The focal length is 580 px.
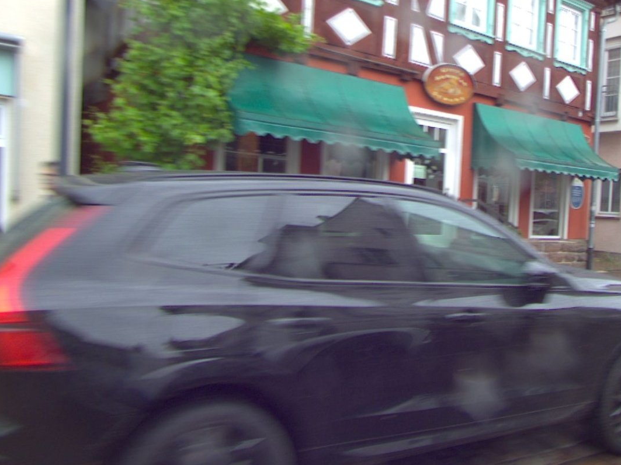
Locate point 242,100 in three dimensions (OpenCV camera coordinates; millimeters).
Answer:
(-816, -1554, 7134)

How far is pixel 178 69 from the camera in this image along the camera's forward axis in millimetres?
6767

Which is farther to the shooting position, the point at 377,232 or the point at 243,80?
the point at 243,80

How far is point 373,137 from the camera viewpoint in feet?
25.3

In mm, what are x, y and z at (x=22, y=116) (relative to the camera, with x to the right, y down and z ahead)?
(-3384, -1320, 7165)

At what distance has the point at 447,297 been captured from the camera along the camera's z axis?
9.16 ft

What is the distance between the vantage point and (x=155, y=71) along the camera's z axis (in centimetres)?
707

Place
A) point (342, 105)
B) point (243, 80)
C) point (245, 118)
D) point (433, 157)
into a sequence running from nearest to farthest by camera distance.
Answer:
point (245, 118) → point (243, 80) → point (342, 105) → point (433, 157)

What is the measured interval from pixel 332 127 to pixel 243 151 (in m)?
1.94

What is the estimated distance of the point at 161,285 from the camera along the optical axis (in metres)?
2.29

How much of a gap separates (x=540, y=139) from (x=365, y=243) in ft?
28.9

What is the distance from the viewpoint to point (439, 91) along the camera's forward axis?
31.2ft

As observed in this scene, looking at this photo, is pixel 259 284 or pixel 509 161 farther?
pixel 509 161

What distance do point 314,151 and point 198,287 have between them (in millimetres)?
6181

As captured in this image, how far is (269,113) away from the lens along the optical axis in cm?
694

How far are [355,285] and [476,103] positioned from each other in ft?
26.8

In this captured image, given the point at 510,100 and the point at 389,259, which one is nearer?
the point at 389,259

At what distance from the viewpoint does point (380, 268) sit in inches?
110

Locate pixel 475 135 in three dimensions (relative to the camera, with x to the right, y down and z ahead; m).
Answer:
(2.93, -1.65, 9.93)

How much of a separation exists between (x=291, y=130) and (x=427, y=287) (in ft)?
14.9

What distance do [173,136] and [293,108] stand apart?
1580 millimetres

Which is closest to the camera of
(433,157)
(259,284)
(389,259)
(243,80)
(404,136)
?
(259,284)

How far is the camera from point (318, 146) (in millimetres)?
8416
